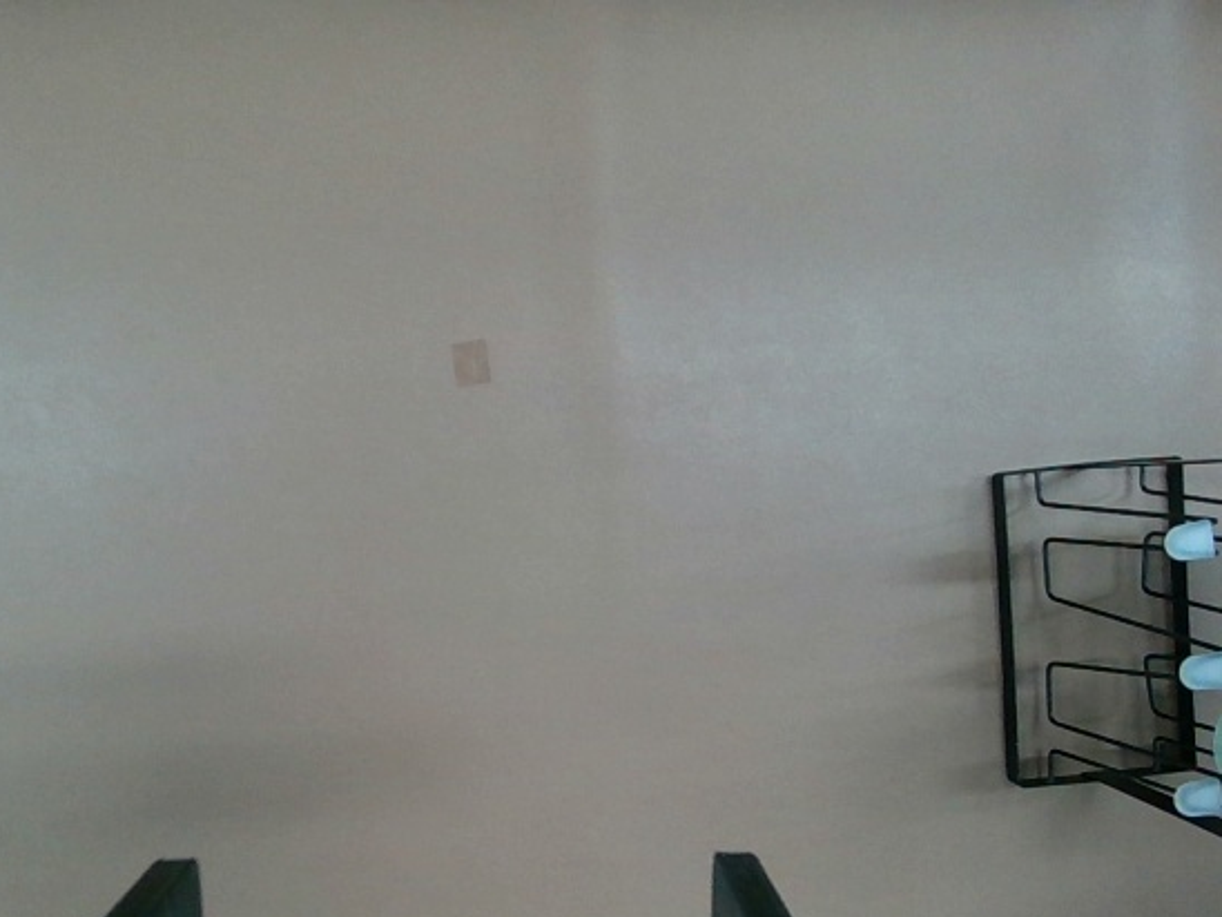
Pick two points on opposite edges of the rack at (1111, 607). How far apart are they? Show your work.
Physical span ≈ 23.0 cm
Edges: (1106, 460), (1106, 784)
Span in pixels = 784 - 460 = 324 px
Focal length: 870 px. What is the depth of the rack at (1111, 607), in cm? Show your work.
Distance from the camera = focal length × physical span / span in pixels = 870 × 23.0 / 324 = 61.8 cm
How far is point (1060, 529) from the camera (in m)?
0.610
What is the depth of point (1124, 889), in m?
0.628
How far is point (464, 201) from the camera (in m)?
0.586
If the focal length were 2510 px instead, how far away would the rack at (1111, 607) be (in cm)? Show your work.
Distance from the camera = focal length × physical span / span in pixels = 2510 × 23.0 / 324 = 178.2 cm
